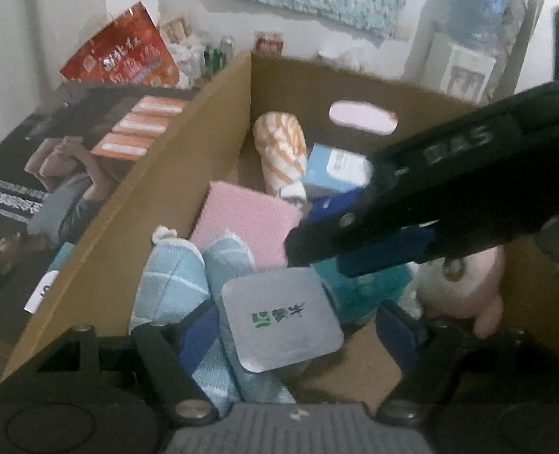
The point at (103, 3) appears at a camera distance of 1.0 meters.
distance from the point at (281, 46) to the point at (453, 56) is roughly 0.9 meters
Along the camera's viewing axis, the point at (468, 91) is 1.5 meters out.
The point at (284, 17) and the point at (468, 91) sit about 1.0 meters from each other.
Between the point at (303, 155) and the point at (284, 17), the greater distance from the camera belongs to the point at (284, 17).
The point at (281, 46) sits 1.6 meters from the camera.
